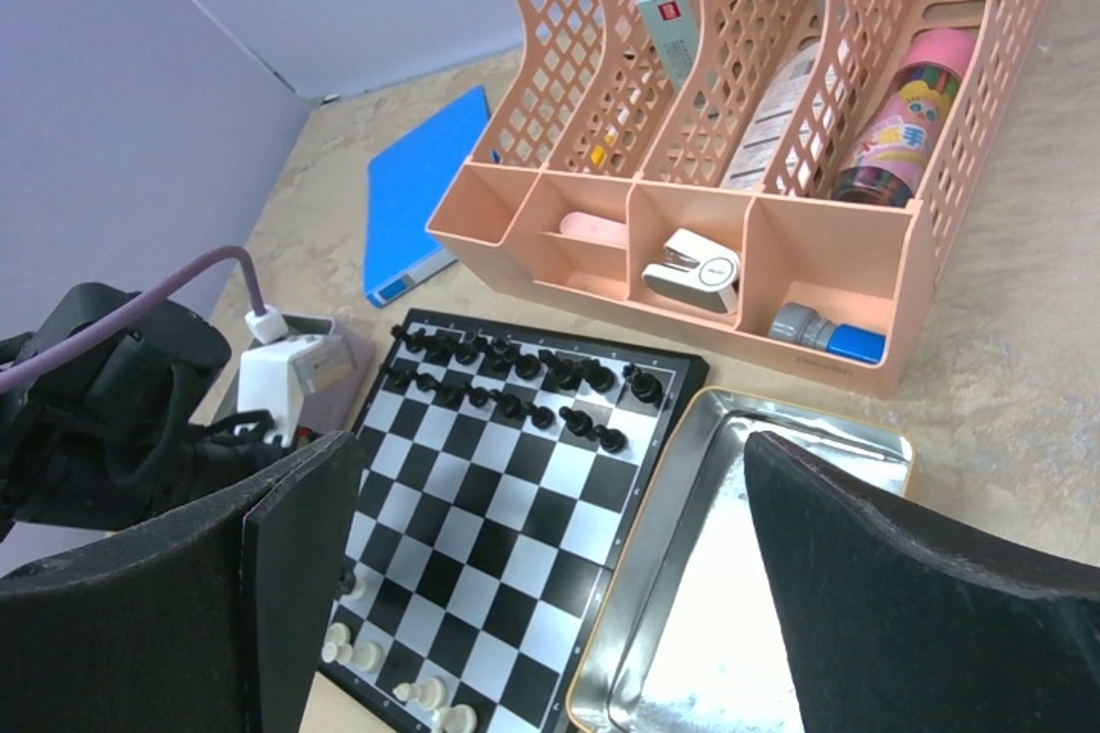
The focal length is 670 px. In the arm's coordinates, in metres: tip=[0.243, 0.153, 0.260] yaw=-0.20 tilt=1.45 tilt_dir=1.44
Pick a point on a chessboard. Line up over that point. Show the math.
Chessboard: at (515, 419)
Spot straight below the gripper: (803, 619)
Offset right in the image ≈ -0.167 m
Offset up in the image ≈ 0.149 m
Image right, in the arm's axes = (cos(yaw), sin(yaw)) = (cos(-0.20), sin(-0.20)) = (0.980, -0.199)
Image up, in the arm's axes = (-sin(yaw), cos(yaw)) = (0.199, 0.980)
Move = offset right × image right + offset up × image up = -0.167 × (0.980, -0.199) + 0.149 × (0.199, 0.980) = (-0.134, 0.179) m
New position = tip + move = (0.243, 0.153) + (-0.134, 0.179) = (0.109, 0.332) m
Length of the move = √((-0.134)² + 0.179²) = 0.224 m
Lined up to begin with (within 0.02 m)? 0.224 ≥ 0.02, so no
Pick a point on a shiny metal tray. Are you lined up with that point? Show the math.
Shiny metal tray: at (682, 672)
Spot straight below the gripper: (803, 619)
Offset right in the image ≈ -0.068 m
Offset up in the image ≈ -0.020 m
Image right, in the arm's axes = (cos(yaw), sin(yaw)) = (cos(-0.20), sin(-0.20)) = (0.980, -0.199)
Image up, in the arm's axes = (-sin(yaw), cos(yaw)) = (0.199, 0.980)
Move = offset right × image right + offset up × image up = -0.068 × (0.980, -0.199) + (-0.020) × (0.199, 0.980) = (-0.071, -0.006) m
New position = tip + move = (0.243, 0.153) + (-0.071, -0.006) = (0.172, 0.147) m
Length of the move = √((-0.071)² + (-0.006)²) = 0.071 m
Lined up (within 0.02 m)? 0.071 ≥ 0.02, so no
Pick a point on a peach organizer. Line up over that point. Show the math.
Peach organizer: at (605, 145)
Spot straight below the gripper: (803, 619)
Offset right in the image ≈ -0.080 m
Offset up in the image ≈ 0.363 m
Image right, in the arm's axes = (cos(yaw), sin(yaw)) = (cos(-0.20), sin(-0.20)) = (0.980, -0.199)
Image up, in the arm's axes = (-sin(yaw), cos(yaw)) = (0.199, 0.980)
Move = offset right × image right + offset up × image up = -0.080 × (0.980, -0.199) + 0.363 × (0.199, 0.980) = (-0.006, 0.372) m
New position = tip + move = (0.243, 0.153) + (-0.006, 0.372) = (0.237, 0.525) m
Length of the move = √((-0.006)² + 0.372²) = 0.372 m
Lined up to begin with (within 0.02 m)? 0.372 ≥ 0.02, so no
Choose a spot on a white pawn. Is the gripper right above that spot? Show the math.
White pawn: at (425, 694)
Spot straight below the gripper: (803, 619)
Offset right in the image ≈ -0.228 m
Offset up in the image ≈ -0.025 m
Image right, in the arm's axes = (cos(yaw), sin(yaw)) = (cos(-0.20), sin(-0.20)) = (0.980, -0.199)
Image up, in the arm's axes = (-sin(yaw), cos(yaw)) = (0.199, 0.980)
Move = offset right × image right + offset up × image up = -0.228 × (0.980, -0.199) + (-0.025) × (0.199, 0.980) = (-0.228, 0.021) m
New position = tip + move = (0.243, 0.153) + (-0.228, 0.021) = (0.015, 0.174) m
Length of the move = √((-0.228)² + 0.021²) = 0.229 m
Lined up (within 0.02 m)? 0.229 ≥ 0.02, so no
